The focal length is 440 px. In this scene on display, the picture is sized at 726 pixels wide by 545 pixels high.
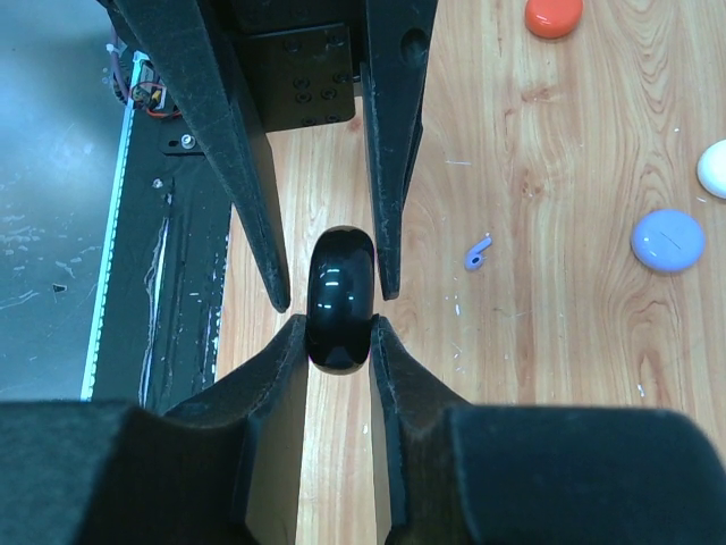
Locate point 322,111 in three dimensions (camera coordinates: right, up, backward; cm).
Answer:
(-1.5, 6.2, -17.4)

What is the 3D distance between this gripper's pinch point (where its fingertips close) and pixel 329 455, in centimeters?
25.6

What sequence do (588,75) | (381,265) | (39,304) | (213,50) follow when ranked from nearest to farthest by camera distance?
(213,50), (381,265), (588,75), (39,304)

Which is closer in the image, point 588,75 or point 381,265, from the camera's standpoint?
point 381,265

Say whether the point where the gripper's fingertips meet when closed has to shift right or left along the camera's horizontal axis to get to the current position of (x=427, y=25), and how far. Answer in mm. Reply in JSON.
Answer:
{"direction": "right", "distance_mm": 24}

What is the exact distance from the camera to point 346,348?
0.429ft

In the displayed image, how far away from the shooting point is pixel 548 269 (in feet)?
1.209

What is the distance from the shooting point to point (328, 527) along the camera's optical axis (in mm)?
355

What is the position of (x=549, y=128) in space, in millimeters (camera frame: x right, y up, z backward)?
(170, 126, -392)

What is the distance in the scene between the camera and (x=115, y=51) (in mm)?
468

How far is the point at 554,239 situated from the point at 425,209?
11.1 cm

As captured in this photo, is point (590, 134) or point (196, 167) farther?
point (196, 167)

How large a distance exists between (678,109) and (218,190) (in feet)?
1.381

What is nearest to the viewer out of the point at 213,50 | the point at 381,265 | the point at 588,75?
the point at 213,50

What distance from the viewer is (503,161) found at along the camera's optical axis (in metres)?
0.392

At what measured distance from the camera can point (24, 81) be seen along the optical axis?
0.484m

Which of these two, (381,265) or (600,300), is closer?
(381,265)

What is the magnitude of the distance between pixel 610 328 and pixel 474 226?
13.7 centimetres

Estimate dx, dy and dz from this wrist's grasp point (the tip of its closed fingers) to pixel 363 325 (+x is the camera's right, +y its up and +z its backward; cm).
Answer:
(0.8, 0.3, 1.9)

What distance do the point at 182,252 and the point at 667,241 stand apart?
41.7cm

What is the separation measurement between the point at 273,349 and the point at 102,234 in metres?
0.402

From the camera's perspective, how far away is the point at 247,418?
0.069 meters

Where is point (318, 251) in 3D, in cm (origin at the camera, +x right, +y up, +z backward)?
(-1.3, 0.6, -13.8)

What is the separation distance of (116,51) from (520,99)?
0.421m

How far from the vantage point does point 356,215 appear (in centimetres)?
40.3

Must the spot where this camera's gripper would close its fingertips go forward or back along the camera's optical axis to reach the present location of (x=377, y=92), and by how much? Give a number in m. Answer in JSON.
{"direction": "back", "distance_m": 0.025}

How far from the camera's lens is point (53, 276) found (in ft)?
1.419
